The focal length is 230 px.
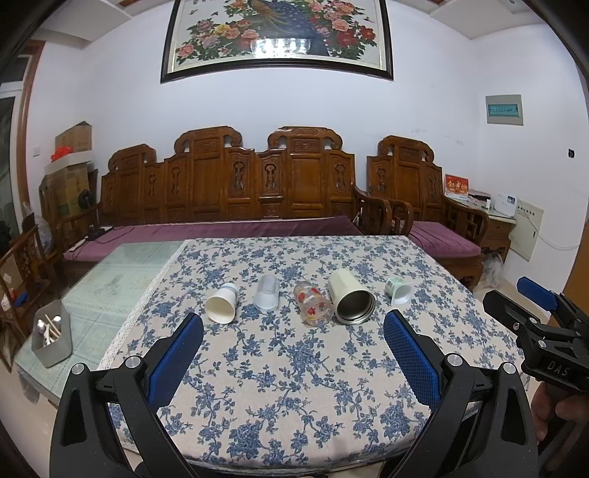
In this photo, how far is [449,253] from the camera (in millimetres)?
1075

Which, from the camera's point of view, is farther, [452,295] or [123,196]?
[123,196]

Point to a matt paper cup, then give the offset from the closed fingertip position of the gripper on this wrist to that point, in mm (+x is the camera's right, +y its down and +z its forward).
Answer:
(221, 303), offset (-156, 80, 327)

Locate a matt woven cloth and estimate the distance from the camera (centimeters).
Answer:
(287,368), 36.9 centimeters

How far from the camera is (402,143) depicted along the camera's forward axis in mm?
1464

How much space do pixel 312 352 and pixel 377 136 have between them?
161.9cm

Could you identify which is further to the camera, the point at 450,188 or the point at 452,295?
the point at 450,188

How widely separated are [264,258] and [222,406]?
523mm

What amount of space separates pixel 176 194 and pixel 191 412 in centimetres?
155.9

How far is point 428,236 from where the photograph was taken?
4.002 feet

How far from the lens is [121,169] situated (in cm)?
138.6

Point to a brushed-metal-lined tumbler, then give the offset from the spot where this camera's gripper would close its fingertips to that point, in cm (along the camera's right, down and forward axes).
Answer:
(351, 296), offset (12.5, 6.8, 34.9)

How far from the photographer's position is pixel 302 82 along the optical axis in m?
1.304

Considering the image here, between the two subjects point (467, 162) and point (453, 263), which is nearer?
point (453, 263)

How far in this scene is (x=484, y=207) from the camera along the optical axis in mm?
1368

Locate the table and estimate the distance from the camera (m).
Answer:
(423,264), 0.726 m

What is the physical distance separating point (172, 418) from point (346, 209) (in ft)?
5.072

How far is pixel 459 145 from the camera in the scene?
1.463 meters

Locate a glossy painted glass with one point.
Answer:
(312, 303)

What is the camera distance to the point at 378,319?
0.486m

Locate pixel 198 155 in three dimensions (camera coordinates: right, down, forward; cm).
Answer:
(-69.3, -68.5, 143.1)

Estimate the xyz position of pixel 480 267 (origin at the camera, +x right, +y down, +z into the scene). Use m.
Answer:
(1.266, 0.122, 1.151)
